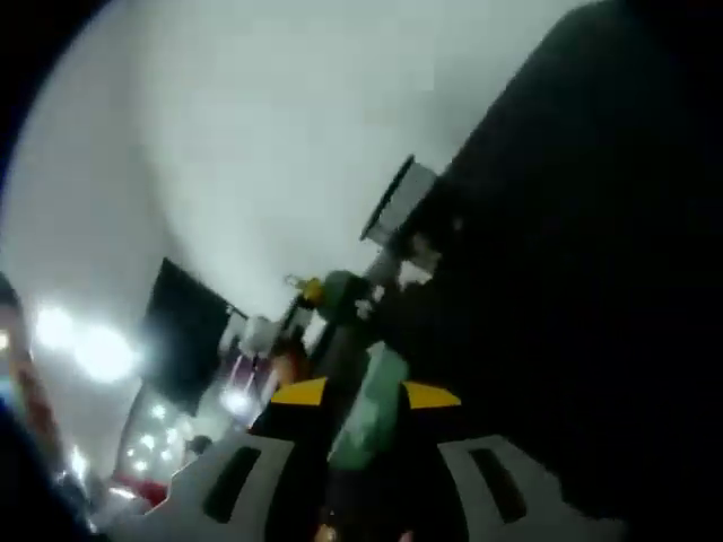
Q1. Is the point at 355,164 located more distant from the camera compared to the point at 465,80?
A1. Yep

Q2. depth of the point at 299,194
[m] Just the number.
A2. 0.796

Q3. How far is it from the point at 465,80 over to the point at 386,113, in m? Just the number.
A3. 0.215

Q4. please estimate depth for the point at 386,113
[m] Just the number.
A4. 0.493

